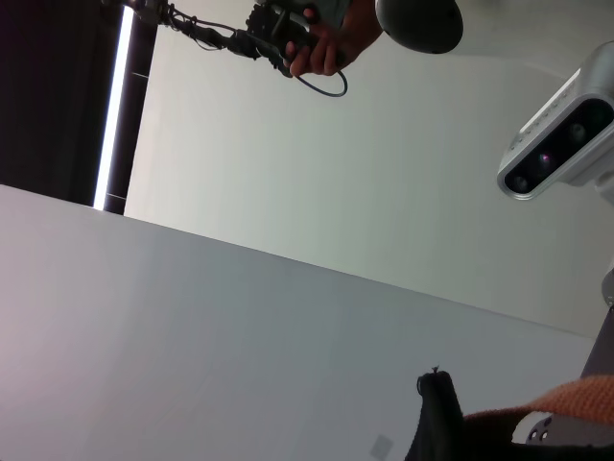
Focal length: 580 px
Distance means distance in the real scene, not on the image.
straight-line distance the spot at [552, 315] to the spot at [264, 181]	133.8 centimetres
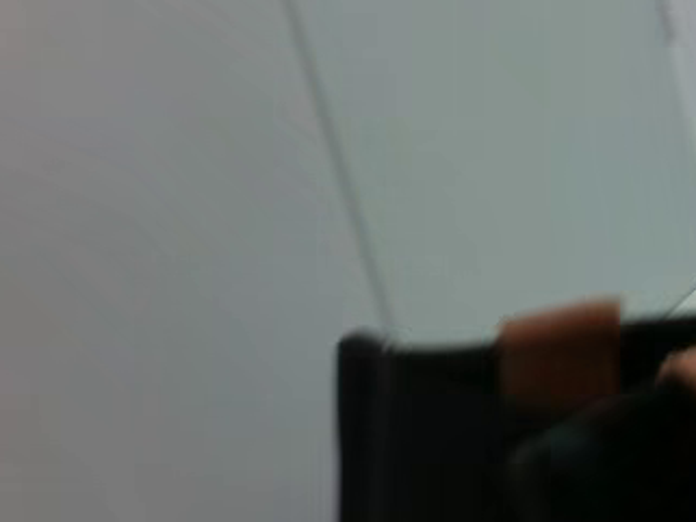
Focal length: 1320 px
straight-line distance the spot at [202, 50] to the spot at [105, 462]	18.3 centimetres
